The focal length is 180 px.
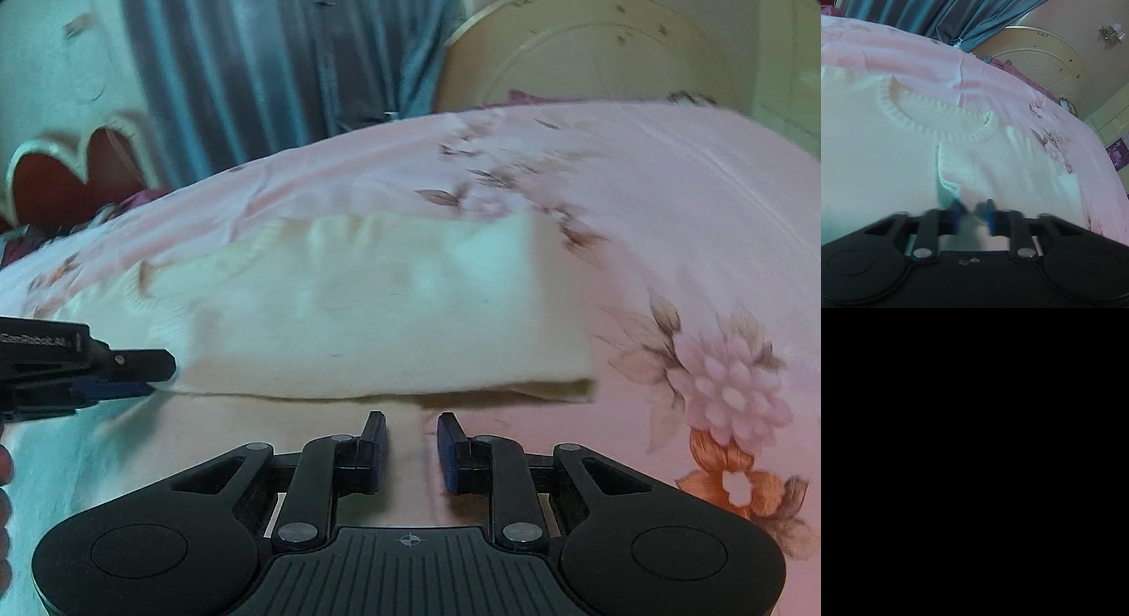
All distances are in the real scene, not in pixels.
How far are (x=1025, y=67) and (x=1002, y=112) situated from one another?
1.533 m

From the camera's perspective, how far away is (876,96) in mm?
169

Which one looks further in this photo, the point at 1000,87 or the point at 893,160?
the point at 1000,87

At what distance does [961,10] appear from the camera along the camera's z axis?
40.01 inches

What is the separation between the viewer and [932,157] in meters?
0.170

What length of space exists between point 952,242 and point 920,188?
0.052 m

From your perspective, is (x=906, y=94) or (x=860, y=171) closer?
(x=860, y=171)

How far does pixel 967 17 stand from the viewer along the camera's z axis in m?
1.089

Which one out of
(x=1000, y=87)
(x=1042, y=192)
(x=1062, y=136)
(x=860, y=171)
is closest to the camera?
(x=860, y=171)

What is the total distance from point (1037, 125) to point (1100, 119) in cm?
262.3

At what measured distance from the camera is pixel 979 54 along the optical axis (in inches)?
54.25

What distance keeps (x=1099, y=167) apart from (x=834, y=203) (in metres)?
0.720

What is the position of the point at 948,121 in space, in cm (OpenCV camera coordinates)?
(-3.2, -4.0, 21.5)

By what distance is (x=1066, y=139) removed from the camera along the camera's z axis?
46.5 centimetres

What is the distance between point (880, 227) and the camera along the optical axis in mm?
75

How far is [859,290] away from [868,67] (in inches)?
9.57

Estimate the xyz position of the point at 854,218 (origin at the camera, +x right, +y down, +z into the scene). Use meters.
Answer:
(-0.085, 0.044, 0.098)

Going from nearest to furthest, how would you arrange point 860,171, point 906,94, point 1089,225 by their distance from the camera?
1. point 860,171
2. point 906,94
3. point 1089,225

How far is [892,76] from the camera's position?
197 mm

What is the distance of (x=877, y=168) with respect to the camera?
13.0 centimetres

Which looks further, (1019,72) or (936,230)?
(1019,72)

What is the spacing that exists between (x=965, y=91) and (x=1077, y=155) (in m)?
0.378

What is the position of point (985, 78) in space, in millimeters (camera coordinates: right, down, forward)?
(22, -160, 353)
